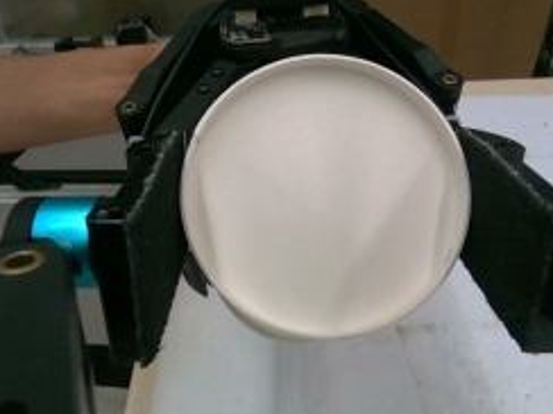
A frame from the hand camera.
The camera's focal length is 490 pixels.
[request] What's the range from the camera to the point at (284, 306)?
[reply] 9.5 centimetres
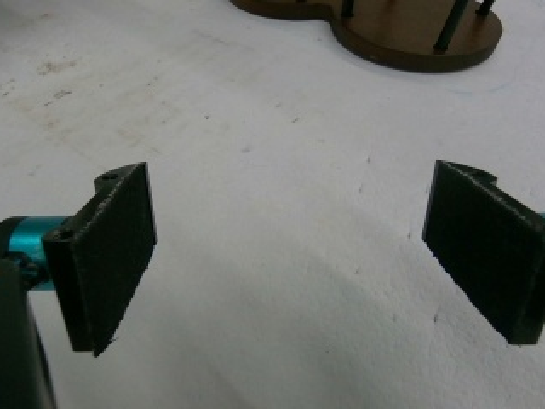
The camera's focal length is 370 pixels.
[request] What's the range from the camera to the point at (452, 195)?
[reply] 9.7 centimetres
